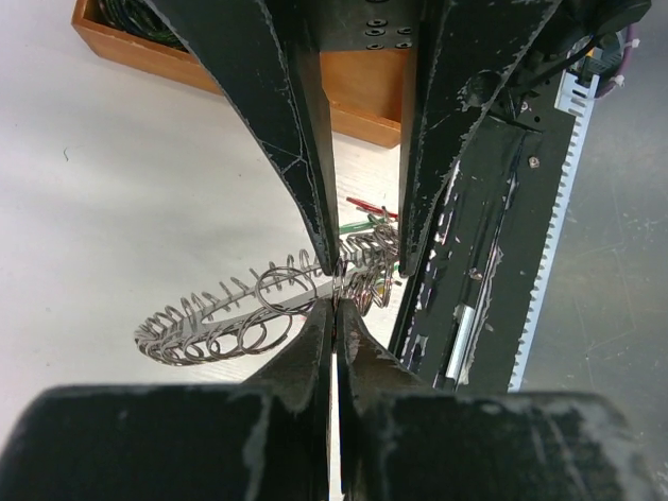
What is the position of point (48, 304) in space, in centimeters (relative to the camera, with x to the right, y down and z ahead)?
(-22.7, 4.3, 32.9)

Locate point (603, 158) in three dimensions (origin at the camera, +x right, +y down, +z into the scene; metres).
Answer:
(0.279, -0.095, 0.419)

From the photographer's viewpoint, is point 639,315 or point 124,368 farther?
point 639,315

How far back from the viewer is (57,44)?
0.333 meters

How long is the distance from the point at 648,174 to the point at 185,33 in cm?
50.6

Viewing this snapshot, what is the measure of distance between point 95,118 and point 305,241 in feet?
0.651

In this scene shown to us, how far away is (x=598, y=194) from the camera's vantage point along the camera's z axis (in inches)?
16.42

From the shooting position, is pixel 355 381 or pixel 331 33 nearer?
pixel 355 381

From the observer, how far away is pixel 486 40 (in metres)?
0.074

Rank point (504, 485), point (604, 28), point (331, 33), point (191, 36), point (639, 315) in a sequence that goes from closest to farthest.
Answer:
point (504, 485) → point (191, 36) → point (331, 33) → point (604, 28) → point (639, 315)

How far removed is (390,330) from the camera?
379 mm

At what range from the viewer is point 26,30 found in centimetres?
32.9

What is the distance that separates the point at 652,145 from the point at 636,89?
0.062 m

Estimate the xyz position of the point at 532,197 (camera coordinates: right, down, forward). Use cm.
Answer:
(19.5, -5.2, 40.2)

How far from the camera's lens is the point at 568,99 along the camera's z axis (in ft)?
1.352

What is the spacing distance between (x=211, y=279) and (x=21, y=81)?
215 mm

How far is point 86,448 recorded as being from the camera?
31 millimetres

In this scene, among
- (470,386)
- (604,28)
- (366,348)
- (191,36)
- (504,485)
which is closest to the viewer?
(504,485)

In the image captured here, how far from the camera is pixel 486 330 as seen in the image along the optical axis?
0.392 metres

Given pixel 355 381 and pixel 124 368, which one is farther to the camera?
pixel 124 368

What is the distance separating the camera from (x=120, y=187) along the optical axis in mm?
340

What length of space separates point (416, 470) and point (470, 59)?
0.074 meters

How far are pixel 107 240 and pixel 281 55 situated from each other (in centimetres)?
31.3
